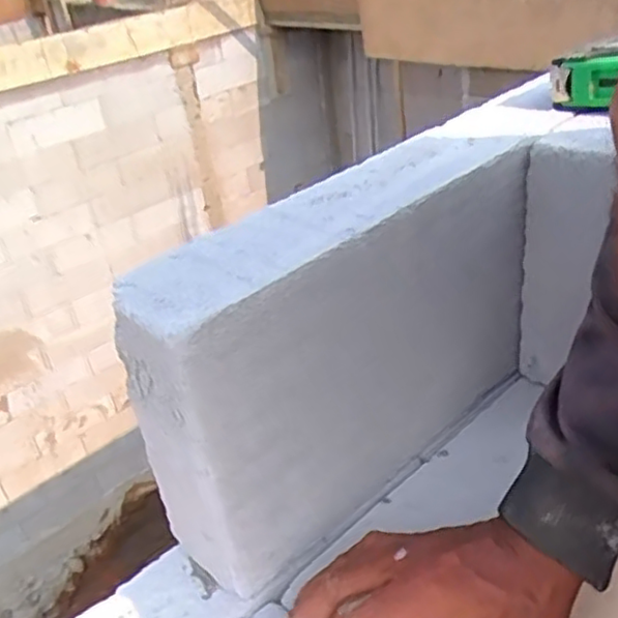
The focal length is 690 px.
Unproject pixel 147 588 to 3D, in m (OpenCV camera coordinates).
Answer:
(-0.102, 0.177, 0.434)

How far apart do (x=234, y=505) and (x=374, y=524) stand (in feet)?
0.418

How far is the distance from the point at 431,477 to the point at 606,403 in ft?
0.562

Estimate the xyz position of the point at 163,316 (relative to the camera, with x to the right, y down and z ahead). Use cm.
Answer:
(-6.9, 0.3, 32.5)

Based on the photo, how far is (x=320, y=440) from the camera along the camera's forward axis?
41.7 cm

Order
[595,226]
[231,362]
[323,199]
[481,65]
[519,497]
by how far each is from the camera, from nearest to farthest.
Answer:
[231,362], [519,497], [323,199], [595,226], [481,65]

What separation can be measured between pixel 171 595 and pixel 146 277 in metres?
0.207

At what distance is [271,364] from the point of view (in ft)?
1.195

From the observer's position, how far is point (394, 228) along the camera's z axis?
396 millimetres

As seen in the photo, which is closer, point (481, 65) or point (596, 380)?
point (596, 380)

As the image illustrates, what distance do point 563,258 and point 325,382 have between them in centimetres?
23.3

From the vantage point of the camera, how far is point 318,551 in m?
0.443

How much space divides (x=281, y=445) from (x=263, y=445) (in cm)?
1.4

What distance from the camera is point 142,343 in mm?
336

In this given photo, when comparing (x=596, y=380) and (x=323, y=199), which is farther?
(x=323, y=199)

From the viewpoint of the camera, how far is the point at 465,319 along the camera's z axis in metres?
0.484

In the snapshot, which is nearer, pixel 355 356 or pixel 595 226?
pixel 355 356

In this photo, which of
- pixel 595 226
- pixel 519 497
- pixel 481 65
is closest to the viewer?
pixel 519 497

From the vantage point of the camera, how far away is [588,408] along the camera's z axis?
0.357m

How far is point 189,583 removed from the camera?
1.418ft

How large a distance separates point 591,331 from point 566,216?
0.494 ft

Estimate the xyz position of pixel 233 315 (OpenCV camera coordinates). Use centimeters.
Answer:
(-3.6, 0.3, 33.0)

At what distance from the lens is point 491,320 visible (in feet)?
1.669
